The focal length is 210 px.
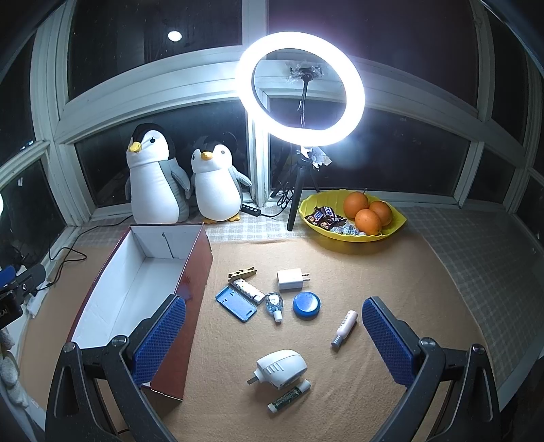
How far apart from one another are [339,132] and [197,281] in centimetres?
39.3

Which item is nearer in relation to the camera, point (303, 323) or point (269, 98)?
point (303, 323)

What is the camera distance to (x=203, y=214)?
550 mm

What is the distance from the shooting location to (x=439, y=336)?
286 mm

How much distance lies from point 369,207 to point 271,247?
29.2 cm

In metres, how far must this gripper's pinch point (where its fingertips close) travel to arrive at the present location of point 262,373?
0.187

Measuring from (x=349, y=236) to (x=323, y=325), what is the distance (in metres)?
0.208

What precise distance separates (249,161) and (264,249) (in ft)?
0.837

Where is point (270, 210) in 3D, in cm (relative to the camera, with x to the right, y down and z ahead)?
(-0.7, -7.4, 61.1)

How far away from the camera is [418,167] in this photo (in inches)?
24.24

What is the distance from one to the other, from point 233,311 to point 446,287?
1.632 feet

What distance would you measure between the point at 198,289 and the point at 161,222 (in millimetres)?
259

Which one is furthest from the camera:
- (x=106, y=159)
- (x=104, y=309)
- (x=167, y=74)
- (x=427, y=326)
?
(x=106, y=159)

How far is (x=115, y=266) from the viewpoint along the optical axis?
0.336 meters

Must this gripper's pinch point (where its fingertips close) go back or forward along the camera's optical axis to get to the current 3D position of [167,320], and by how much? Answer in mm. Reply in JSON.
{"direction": "back", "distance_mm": 43}

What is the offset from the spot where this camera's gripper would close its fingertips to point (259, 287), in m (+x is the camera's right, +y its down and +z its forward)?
(-0.029, 0.064, 0.276)

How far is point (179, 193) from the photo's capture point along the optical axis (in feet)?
1.709

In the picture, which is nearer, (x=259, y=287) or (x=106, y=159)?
(x=259, y=287)

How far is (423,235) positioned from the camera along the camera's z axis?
20.73 inches

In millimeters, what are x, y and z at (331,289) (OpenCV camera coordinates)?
(117, 107, 399)

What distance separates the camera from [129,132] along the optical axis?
0.473 meters

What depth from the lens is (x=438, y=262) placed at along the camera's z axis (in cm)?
44.0

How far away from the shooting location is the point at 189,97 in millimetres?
404

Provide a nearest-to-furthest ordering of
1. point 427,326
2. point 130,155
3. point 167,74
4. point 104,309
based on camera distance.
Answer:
1. point 104,309
2. point 427,326
3. point 167,74
4. point 130,155

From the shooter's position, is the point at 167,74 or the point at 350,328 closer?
the point at 350,328

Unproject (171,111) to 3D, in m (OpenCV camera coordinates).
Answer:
(-0.285, -0.349, 0.461)

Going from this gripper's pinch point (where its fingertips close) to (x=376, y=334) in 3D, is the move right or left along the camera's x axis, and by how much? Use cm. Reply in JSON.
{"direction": "right", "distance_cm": 5.0}
